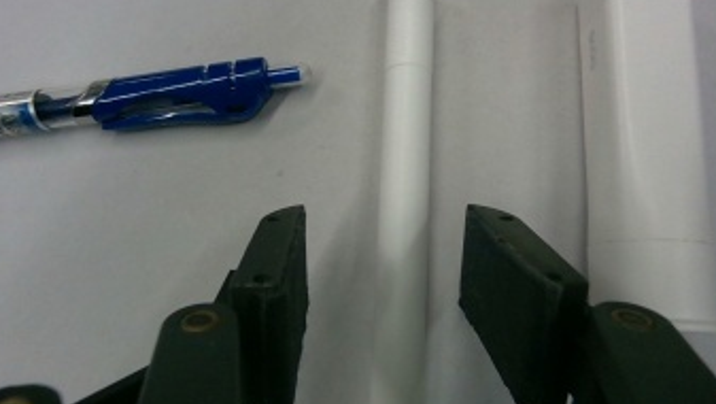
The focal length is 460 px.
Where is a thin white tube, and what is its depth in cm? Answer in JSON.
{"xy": [404, 169], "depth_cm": 12.7}
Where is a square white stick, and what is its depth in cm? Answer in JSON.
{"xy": [649, 147], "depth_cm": 10.3}
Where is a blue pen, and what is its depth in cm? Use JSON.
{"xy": [113, 101], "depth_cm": 13.0}
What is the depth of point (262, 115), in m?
0.138
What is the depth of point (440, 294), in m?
0.125
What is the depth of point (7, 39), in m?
0.150
